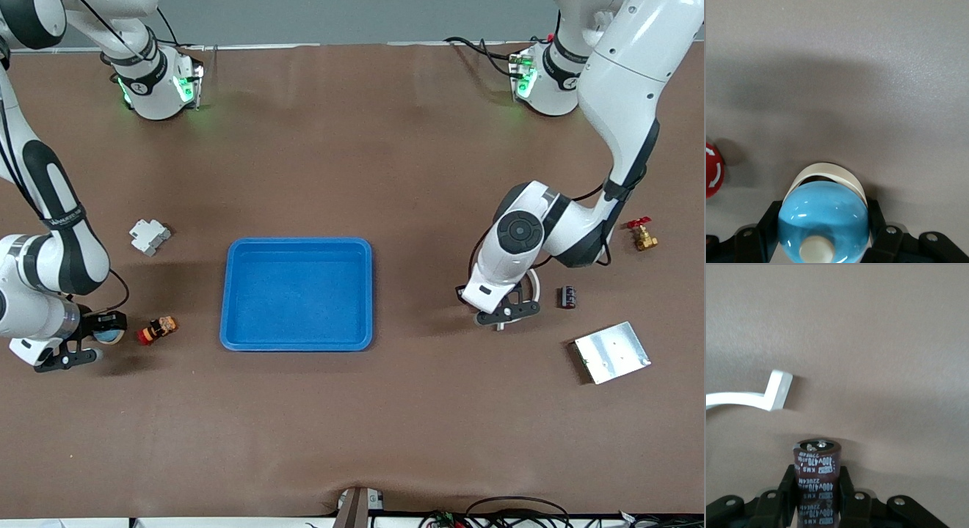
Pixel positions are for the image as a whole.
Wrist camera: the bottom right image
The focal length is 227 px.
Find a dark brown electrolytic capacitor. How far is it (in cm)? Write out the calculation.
Location: (817, 465)
Edges: (798, 488), (839, 488)
Span in the image = 839 − 798 = 41 px
Real span ≈ 2.3 cm
Depth = focal length × real span / span in the image = 227 × 2.3 / 41 = 12.7 cm
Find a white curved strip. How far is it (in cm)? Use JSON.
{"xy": [713, 400], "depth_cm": 13.9}
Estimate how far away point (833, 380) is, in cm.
15.8
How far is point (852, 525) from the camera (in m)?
0.088
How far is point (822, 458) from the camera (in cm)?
12.6
